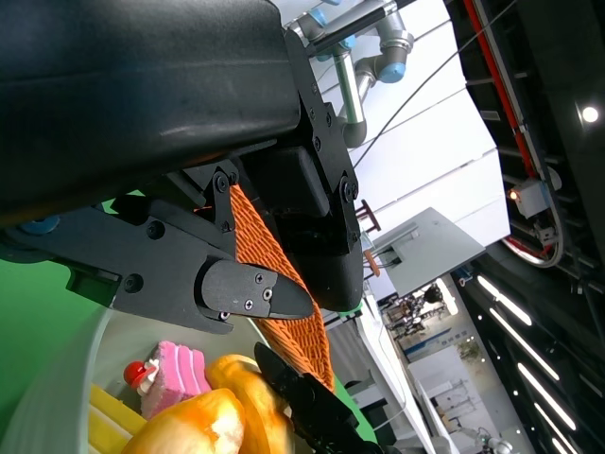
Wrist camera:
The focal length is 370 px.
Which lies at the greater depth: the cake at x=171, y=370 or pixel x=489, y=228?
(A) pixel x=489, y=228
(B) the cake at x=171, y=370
(A) pixel x=489, y=228
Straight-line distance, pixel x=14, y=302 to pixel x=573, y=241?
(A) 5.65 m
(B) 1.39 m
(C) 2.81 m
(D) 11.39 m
(A) 5.65 m
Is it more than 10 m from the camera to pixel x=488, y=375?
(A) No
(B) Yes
(A) No
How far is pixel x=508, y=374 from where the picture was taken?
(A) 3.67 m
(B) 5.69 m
(B) 5.69 m
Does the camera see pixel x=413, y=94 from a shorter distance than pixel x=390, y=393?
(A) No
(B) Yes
(A) No
